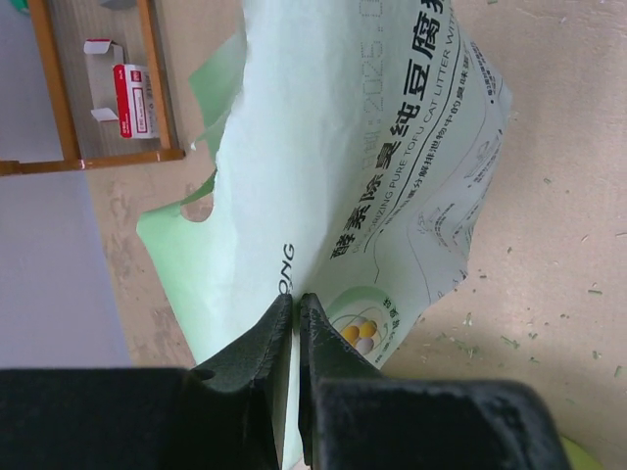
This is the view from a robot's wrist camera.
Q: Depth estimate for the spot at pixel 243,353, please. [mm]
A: 88 mm
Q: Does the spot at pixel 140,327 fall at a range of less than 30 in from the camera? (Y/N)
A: Y
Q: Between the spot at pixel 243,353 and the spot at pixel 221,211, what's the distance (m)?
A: 0.075 m
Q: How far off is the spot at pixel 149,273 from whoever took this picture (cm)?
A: 48.7 cm
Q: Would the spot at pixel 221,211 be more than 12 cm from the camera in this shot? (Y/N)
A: Y
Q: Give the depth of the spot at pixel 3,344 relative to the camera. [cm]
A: 43.7 cm
